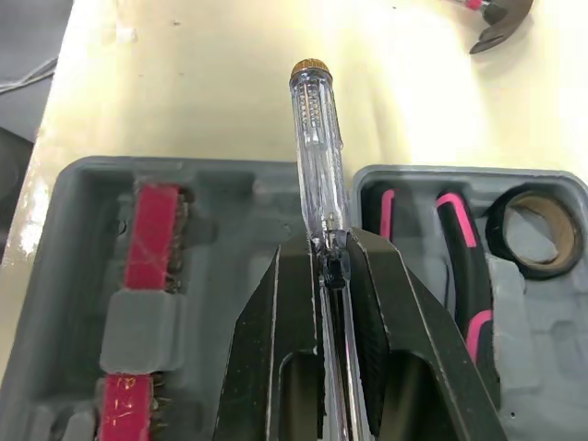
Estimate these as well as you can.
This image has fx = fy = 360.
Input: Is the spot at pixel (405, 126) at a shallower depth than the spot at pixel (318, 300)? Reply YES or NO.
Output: NO
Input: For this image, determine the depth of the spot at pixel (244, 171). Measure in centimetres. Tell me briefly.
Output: Approximately 15.0 cm.
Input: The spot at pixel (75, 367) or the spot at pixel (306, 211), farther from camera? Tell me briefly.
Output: The spot at pixel (75, 367) sits farther back.
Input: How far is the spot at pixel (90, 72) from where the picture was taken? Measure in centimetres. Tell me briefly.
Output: 20.5 cm or so.
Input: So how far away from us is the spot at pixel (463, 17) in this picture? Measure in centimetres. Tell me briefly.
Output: Close to 22.7 cm.
